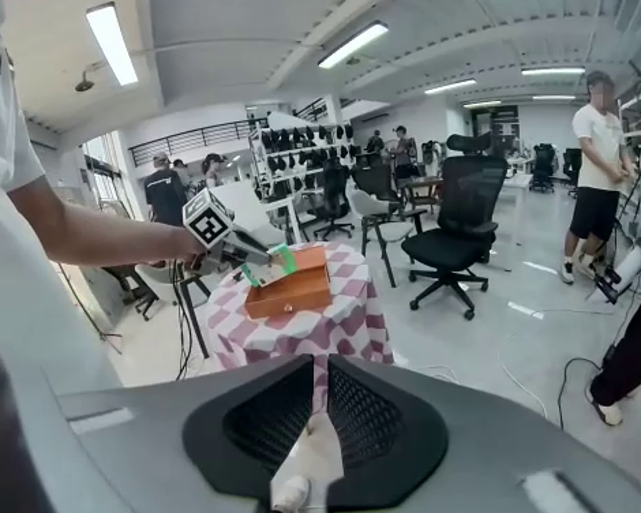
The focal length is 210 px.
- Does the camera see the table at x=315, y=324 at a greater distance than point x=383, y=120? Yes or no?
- no
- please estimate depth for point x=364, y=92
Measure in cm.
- roughly 412.5 cm
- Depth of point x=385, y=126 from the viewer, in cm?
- roughly 532.7 cm
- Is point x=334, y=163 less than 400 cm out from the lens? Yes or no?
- yes
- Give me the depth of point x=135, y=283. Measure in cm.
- roughly 185.4 cm
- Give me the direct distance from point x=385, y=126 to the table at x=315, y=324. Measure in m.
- roughly 6.562 m
